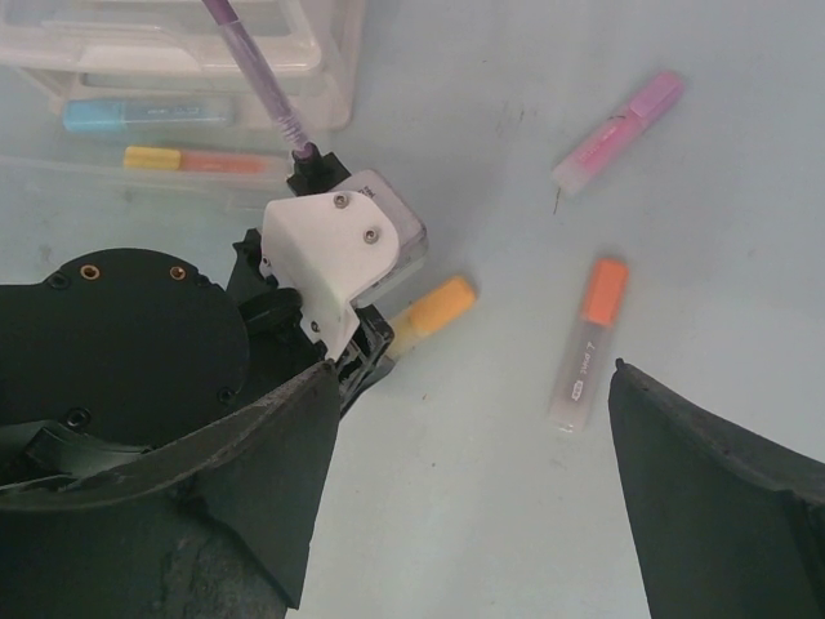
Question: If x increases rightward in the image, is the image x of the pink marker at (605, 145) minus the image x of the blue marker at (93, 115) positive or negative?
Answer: positive

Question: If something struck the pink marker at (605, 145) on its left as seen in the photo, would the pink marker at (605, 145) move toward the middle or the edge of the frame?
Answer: the edge

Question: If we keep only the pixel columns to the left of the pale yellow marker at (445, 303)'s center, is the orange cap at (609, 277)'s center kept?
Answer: no

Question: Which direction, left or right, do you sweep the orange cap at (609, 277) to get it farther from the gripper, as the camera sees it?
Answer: right

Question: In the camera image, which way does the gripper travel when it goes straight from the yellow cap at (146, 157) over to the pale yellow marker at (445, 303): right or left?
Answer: right

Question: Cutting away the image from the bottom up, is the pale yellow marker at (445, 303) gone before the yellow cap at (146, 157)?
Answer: yes

